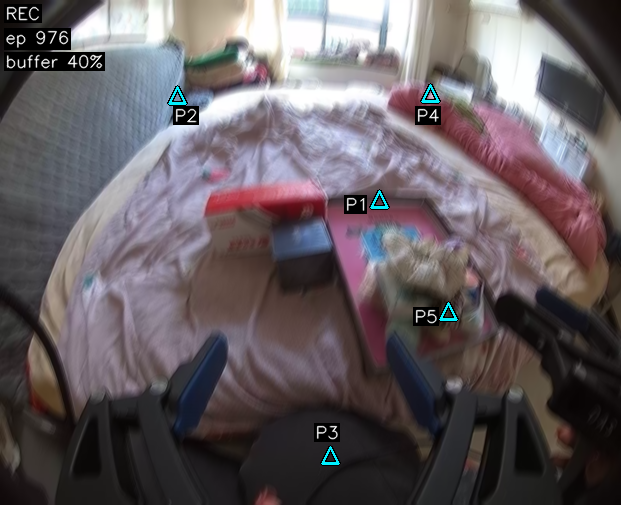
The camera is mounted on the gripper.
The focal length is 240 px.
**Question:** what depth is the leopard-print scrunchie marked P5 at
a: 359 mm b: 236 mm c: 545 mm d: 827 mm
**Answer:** b: 236 mm

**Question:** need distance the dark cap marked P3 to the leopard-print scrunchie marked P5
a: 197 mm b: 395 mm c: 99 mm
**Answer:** a: 197 mm

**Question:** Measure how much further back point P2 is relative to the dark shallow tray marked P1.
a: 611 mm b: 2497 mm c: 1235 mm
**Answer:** a: 611 mm

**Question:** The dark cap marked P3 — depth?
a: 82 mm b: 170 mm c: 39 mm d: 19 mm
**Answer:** b: 170 mm

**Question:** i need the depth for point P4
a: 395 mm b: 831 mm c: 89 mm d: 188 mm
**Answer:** b: 831 mm

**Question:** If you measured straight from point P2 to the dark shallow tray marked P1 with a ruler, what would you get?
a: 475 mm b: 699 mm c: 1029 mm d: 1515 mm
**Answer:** d: 1515 mm

